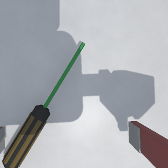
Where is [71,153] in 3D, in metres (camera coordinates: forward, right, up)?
(0.150, -0.013, -0.067)

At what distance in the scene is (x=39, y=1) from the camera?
138mm

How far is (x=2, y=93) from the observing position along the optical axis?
0.138 meters

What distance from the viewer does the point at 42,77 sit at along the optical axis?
0.142 meters

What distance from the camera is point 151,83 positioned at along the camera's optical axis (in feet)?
0.519

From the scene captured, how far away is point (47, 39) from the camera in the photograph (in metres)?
0.141

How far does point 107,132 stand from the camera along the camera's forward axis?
154 mm

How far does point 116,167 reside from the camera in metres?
0.157

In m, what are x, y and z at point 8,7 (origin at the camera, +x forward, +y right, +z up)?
(0.134, -0.071, 0.073)

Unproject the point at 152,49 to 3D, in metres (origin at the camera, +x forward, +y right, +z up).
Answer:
(0.156, 0.066, 0.034)

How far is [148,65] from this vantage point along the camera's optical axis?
0.514ft

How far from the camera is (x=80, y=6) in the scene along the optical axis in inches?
5.67
